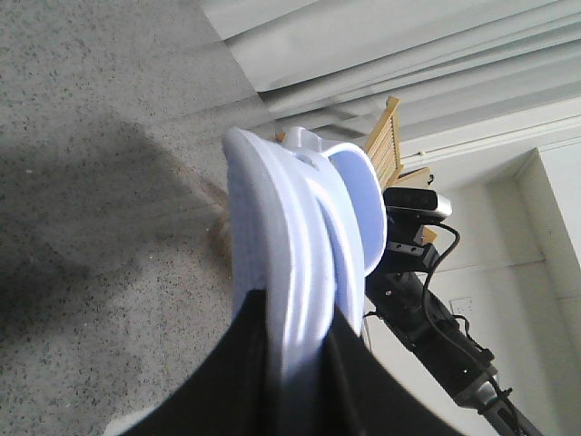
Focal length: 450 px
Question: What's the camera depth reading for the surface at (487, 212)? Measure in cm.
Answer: The depth is 178.5 cm.

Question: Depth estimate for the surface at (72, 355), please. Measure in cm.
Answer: Approximately 26.7 cm.

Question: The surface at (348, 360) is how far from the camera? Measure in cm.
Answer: Looks like 8.2 cm.

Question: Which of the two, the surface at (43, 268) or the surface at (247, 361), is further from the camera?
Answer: The surface at (43, 268), I'd say.

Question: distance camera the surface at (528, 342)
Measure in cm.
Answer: Somewhere near 166.1 cm.

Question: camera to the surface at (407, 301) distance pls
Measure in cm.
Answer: It's roughly 44.2 cm from the lens.

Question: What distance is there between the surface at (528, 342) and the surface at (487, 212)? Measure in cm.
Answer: Around 50.2 cm.

